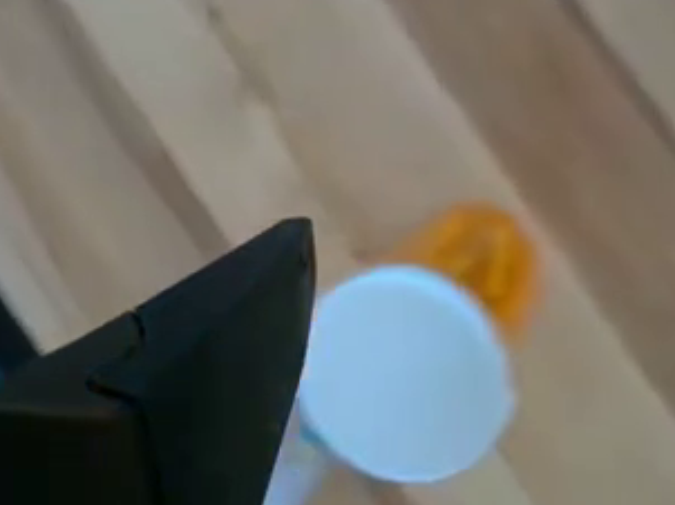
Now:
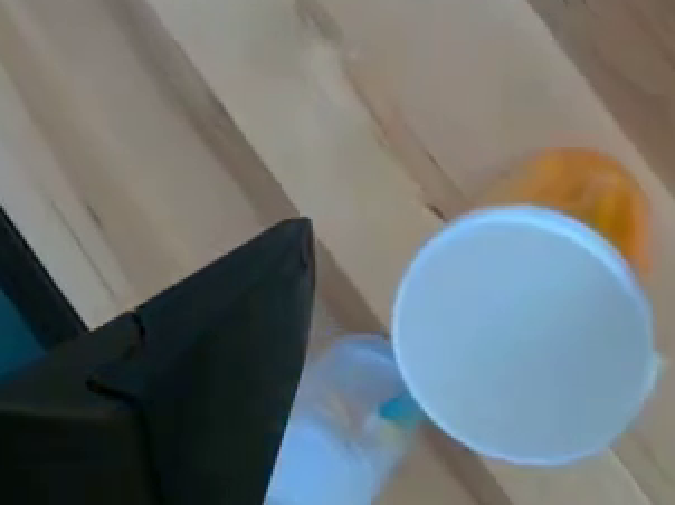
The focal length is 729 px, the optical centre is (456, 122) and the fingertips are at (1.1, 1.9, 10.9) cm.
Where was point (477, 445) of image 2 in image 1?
[370, 467]
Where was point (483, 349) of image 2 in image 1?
[373, 385]
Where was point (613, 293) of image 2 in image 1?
[474, 344]
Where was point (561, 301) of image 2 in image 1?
[434, 349]
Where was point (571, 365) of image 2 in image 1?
[441, 399]
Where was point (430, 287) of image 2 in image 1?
[338, 331]
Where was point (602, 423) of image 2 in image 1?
[467, 446]
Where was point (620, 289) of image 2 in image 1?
[479, 341]
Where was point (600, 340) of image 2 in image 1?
[464, 380]
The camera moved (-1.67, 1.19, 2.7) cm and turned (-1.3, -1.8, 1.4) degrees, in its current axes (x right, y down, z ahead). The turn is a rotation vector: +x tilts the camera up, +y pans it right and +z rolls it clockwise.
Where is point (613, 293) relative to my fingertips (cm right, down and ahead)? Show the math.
Same point in image 1: (474, 344)
Lens distortion: small
Without the rotation = (474, 344) rotated by (1.3, 1.8, -1.4) degrees = (502, 326)
Disparity in x = 502 - 613 = -111 px
Pixels from centre = 502 - 456 = 46 px
Depth = (focal length * move right - pixels from centre * move ahead) / disparity = (729 * (-1.67) - 46 * 2.7) / (-111) = (-1217.43 - 124.2) / (-111) = -1341.63 / (-111) = 12.1 cm
Right of the camera = (x - centre x) * depth / focal length = (613 - 456) * 12.1 / 729 = 2.6 cm
Down from the camera = (y - centre y) * depth / focal length = (293 - 122) * 12.1 / 729 = 2.8 cm
Offset = (right, down, depth) - fingertips = (2.6, 2.8, 12.1) - (1.1, 1.9, 10.9) = (1.5, 0.9, 1.2) cm
Between the fingers? maybe
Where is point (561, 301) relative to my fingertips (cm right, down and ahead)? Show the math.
Same point in image 1: (434, 349)
Lens distortion: small
Without the rotation = (434, 349) rotated by (1.3, 1.8, -1.4) degrees = (462, 331)
Disparity in x = 462 - 561 = -99 px
Pixels from centre = 462 - 456 = 6 px
Depth = (focal length * move right - pixels from centre * move ahead) / disparity = (729 * (-1.67) - 6 * 2.7) / (-99) = (-1217.43 - 16.2) / (-99) = -1233.63 / (-99) = 12.5 cm
Right of the camera = (x - centre x) * depth / focal length = (561 - 456) * 12.5 / 729 = 1.8 cm
Down from the camera = (y - centre y) * depth / focal length = (301 - 122) * 12.5 / 729 = 3.1 cm
Offset = (right, down, depth) - fingertips = (1.8, 3.1, 12.5) - (1.1, 1.9, 10.9) = (0.7, 1.2, 1.6) cm
Between the fingers? maybe
